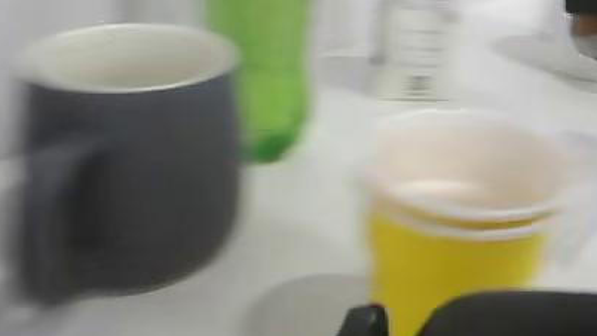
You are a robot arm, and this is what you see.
Teleop here, how wide is the black cup at (129, 130) so I can set the jaws?
(a) 0.084 metres
(b) 0.148 metres
(a)
